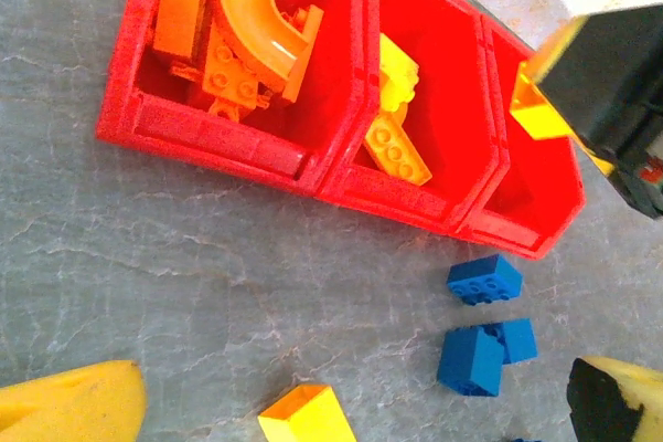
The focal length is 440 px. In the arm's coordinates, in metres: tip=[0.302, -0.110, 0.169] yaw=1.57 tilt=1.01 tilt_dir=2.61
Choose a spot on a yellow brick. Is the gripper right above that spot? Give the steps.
Yellow brick: pixel (307, 431)
Going straight down, the gripper lands at: (153, 385)
Gap right in the image ≈ 0.068 m
Gap up in the image ≈ -0.023 m
Image right, in the arm's axes = (cos(yaw), sin(yaw)) = (cos(1.57), sin(1.57)) = (0.001, 1.000)
Image up, in the arm's axes = (-sin(yaw), cos(yaw)) = (-1.000, 0.001)
Move = gap right · image right + gap up · image up = 0.068 · (0.001, 1.000) + (-0.023) · (-1.000, 0.001) = (0.023, 0.068) m
New position = tip + move = (0.302, -0.110) + (0.023, 0.068) = (0.325, -0.042) m
Distance to move = √(0.023² + 0.068²) = 0.072 m
Lined up (within 0.02 m)? 0.072 ≥ 0.02, so no
